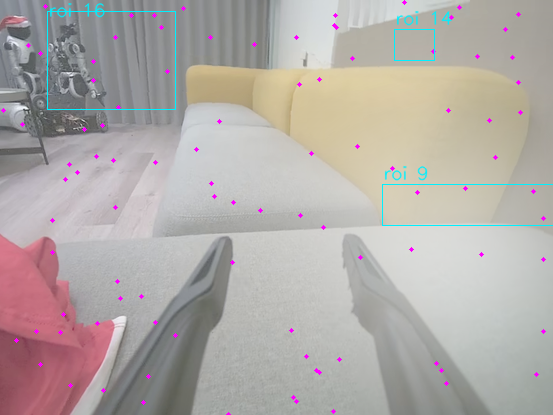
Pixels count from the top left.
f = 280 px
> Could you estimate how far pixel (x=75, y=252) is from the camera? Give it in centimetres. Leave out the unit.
41.2
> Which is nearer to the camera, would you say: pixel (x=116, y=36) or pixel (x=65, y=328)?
pixel (x=65, y=328)
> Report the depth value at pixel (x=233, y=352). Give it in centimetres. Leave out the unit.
25.7
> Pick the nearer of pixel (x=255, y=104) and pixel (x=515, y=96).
pixel (x=515, y=96)
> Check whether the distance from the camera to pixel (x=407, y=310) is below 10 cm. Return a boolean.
true
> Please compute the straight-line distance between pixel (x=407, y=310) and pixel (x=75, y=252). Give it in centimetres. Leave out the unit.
47.5
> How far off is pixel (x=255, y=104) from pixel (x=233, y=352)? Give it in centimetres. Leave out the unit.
255.2
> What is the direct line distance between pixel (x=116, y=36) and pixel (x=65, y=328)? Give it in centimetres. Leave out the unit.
374.2
